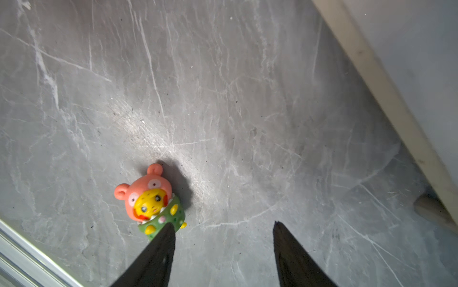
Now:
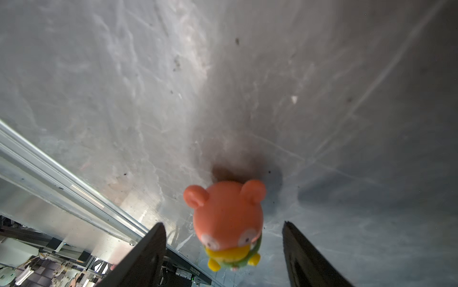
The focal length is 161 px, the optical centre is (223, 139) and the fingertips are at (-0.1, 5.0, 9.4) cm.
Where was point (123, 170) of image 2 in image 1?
[89, 222]
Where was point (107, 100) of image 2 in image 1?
[75, 166]
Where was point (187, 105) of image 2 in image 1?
[109, 148]
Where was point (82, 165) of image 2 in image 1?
[62, 238]
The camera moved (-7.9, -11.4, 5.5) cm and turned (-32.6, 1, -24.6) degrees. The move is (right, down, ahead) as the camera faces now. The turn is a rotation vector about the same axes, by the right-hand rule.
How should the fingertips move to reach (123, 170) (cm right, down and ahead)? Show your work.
In image 1: (89, 222)
Lens distortion: small
Without the rotation = (89, 222) rotated by (32.6, -1, 24.6) degrees = (84, 65)
Parallax in y = 65 - 170 = -105 px
Pixels from centre = 65 - 139 = -74 px
Depth = (focal length * move down - pixels from centre * move ahead) / parallax = (161 * (-11.4) - (-74) * 5.5) / (-105) = (-1835.4 - (-407)) / (-105) = -1428.4 / (-105) = 13.6 cm
Right of the camera = (x - centre x) * depth / focal length = (123 - 223) * 13.6 / 161 = -8.4 cm
Down from the camera = (y - centre y) * depth / focal length = (170 - 139) * 13.6 / 161 = 2.6 cm
From the fingertips = (right, down, depth) - fingertips = (-8.4, 2.6, 13.6) - (-0.1, 5.0, 9.4) = (-8.3, -2.4, 4.2) cm
Between the fingers? no
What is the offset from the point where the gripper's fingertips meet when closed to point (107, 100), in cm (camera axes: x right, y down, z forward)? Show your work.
In image 1: (75, 166)
Lens distortion: small, but non-square pixels can throw off triangulation
Depth ≈ 8.5 cm
Right of the camera ≈ -6.1 cm
Down from the camera ≈ -1.9 cm
From the fingertips = (right, down, depth) - fingertips = (-6.1, -1.9, 8.5) - (-0.1, 5.0, 9.4) = (-6.0, -6.9, -0.9) cm
Between the fingers? no
